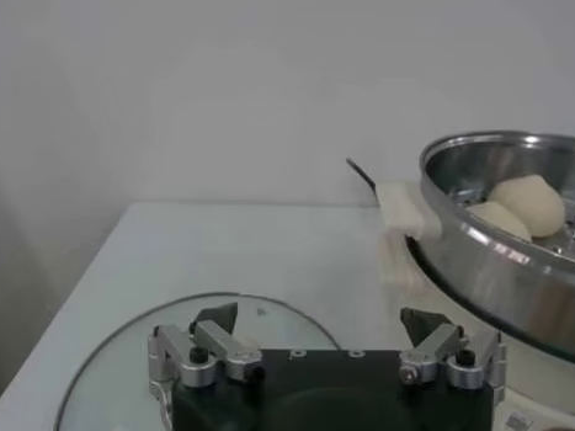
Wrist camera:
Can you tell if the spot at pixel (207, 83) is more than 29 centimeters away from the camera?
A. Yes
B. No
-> A
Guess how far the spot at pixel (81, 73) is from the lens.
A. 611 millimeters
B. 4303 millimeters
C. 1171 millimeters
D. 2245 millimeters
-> A
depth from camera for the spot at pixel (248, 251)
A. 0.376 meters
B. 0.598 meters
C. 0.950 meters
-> B
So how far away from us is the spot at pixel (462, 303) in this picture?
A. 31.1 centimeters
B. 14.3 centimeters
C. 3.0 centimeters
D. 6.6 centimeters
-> A
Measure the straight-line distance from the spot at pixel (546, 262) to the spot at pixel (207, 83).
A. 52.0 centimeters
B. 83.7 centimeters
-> A
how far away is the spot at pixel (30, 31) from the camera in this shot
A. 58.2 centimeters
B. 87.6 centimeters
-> A
